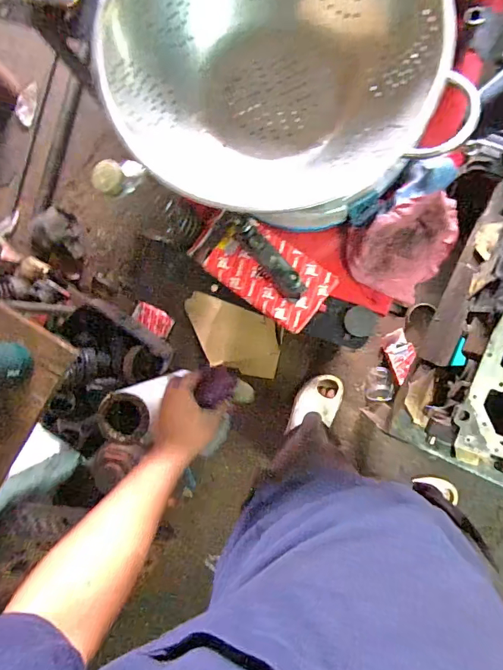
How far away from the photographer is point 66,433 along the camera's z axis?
3.900ft

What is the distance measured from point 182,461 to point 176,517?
87.8 cm

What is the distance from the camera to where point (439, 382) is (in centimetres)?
98.4

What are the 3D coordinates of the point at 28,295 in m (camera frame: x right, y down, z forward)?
(-0.634, -0.112, 1.239)

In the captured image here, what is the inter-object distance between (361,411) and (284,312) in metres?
0.823

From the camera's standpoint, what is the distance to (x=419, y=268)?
0.575 meters

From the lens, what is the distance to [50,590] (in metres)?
0.368

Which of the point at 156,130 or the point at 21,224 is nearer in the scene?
the point at 156,130

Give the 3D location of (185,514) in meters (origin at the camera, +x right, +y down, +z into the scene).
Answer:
(-0.194, 0.529, 1.286)

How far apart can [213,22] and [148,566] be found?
4.031ft

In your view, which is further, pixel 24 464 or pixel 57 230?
pixel 57 230

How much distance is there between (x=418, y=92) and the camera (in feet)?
1.442

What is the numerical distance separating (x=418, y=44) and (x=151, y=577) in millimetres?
1276

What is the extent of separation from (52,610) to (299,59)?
0.634 m

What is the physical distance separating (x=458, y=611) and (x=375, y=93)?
1.679ft

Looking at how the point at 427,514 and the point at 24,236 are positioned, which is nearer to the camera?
the point at 427,514

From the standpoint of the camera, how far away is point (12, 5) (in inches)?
26.58

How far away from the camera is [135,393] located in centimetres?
86.7

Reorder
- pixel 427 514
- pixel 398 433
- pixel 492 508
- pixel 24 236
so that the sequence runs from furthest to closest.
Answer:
pixel 24 236
pixel 492 508
pixel 398 433
pixel 427 514

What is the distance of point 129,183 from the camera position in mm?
418

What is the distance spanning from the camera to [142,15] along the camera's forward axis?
479 mm

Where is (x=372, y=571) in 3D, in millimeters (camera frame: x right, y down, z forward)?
(96, 188, 347)

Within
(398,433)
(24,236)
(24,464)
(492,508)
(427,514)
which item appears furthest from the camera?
(24,236)
